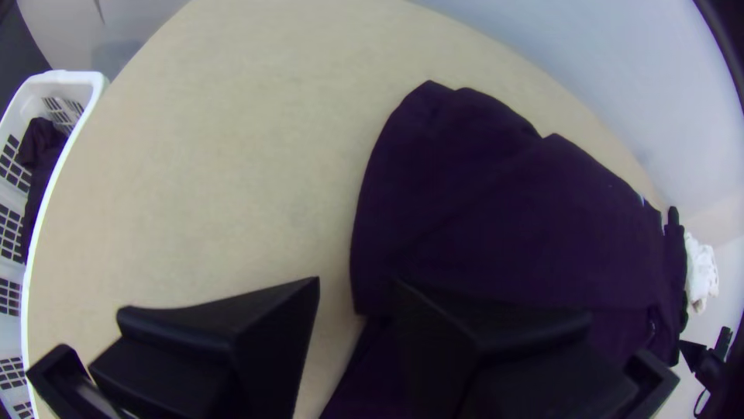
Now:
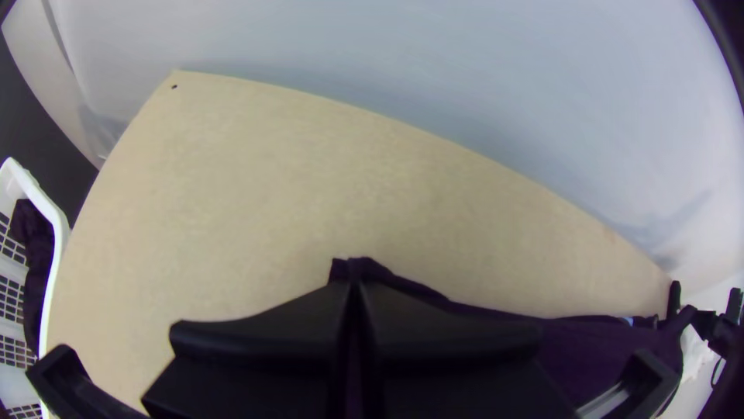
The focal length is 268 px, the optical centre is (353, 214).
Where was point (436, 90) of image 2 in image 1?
out of view
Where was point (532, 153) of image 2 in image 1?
[524, 43]
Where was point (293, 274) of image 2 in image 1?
[354, 63]
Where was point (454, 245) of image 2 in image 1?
[474, 72]
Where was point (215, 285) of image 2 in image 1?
[284, 69]
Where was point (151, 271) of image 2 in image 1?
[216, 69]
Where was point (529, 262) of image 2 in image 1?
[535, 104]
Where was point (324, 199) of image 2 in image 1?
[372, 30]
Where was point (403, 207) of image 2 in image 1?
[431, 43]
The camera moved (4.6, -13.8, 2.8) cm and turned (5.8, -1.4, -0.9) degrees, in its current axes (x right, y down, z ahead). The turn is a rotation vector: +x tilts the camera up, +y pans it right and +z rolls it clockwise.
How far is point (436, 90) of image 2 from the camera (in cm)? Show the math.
In image 1: out of view, so can't triangulate
Estimated depth ≈ 22.0 cm
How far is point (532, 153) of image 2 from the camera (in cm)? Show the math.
In image 1: (524, 43)
Lens distortion: too large to triangulate
Estimated depth ≈ 24.6 cm
